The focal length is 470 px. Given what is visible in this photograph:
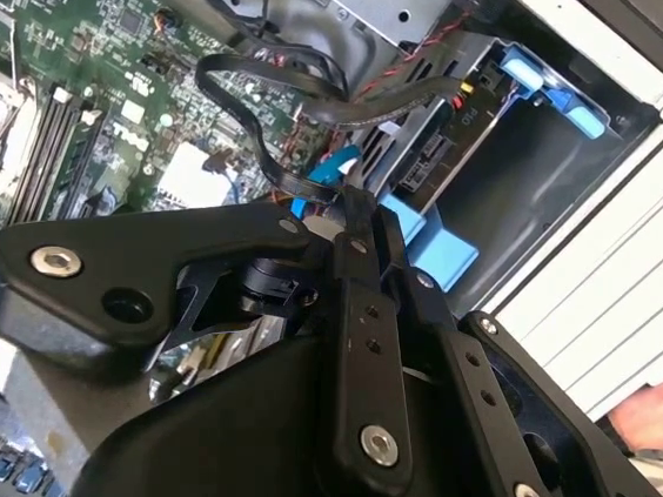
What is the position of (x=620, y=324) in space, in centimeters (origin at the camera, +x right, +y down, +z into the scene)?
(25.3, 6.7, 39.7)

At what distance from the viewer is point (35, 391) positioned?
0.069 metres

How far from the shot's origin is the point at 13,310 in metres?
0.068

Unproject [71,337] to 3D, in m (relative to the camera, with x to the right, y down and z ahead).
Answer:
(-0.037, 0.013, 0.068)

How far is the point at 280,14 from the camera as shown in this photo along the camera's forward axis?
0.975ft

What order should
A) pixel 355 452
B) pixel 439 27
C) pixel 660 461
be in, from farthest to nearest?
pixel 660 461
pixel 439 27
pixel 355 452

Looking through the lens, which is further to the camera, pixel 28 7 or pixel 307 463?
pixel 28 7

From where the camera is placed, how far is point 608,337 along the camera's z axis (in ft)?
1.329

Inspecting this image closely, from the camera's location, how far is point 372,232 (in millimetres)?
133

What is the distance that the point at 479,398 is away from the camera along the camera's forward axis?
0.267 feet

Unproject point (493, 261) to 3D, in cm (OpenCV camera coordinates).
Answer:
(7.9, 0.6, 22.4)

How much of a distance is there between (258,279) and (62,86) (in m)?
0.285

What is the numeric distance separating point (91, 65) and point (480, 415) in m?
0.333

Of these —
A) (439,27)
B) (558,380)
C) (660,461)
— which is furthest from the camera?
(660,461)

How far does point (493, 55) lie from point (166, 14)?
0.211 m

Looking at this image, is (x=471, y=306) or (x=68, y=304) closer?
(x=68, y=304)

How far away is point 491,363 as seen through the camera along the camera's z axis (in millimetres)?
108

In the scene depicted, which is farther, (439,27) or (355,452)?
(439,27)

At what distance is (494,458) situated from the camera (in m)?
0.069

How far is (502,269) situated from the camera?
0.698 ft

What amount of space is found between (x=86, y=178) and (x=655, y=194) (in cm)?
42.6
